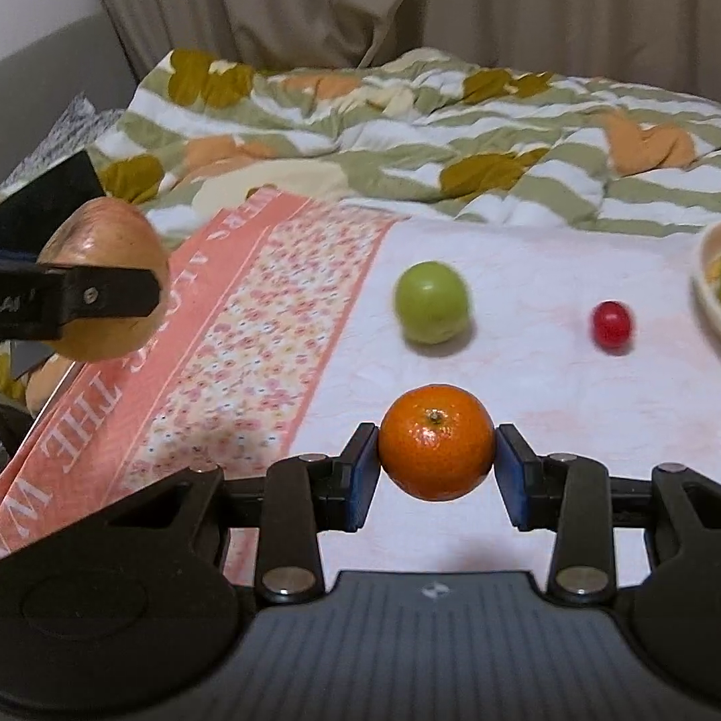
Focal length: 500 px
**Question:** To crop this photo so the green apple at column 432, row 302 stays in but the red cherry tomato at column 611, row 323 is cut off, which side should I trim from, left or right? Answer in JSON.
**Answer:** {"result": "right"}

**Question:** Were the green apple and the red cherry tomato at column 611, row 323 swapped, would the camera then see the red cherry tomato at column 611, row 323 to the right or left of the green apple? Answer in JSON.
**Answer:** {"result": "left"}

